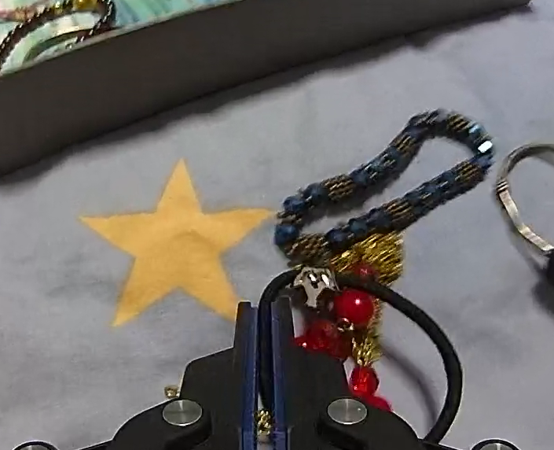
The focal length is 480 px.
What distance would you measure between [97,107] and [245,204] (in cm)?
5.5

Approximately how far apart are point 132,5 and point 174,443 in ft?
0.64

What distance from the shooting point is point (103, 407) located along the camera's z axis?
0.345ft

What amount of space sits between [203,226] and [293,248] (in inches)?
1.01

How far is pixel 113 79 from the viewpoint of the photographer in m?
0.14

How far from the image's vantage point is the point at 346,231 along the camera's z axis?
0.438 feet

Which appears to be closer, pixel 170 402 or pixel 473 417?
pixel 170 402

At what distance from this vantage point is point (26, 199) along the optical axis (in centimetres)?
13.2

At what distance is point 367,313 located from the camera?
0.12 m

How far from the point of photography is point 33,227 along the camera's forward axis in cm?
12.7

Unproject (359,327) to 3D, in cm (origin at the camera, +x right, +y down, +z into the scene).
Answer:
(2.1, 2.6, 11.8)

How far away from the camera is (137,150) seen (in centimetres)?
14.4

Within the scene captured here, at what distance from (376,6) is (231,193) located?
0.09 m

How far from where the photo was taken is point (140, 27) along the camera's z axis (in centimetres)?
12.6

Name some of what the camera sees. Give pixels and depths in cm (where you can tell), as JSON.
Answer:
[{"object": "black cord bracelet", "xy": [448, 356]}, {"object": "grey box", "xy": [228, 57], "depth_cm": 15.2}, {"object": "gold chain", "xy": [369, 258]}, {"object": "blue beaded bracelet", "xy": [412, 199]}]

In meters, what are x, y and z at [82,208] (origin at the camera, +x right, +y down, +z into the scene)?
(-0.056, -0.004, 0.132)

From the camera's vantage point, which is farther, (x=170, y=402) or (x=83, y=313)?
(x=83, y=313)

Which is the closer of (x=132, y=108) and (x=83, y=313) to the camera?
(x=83, y=313)
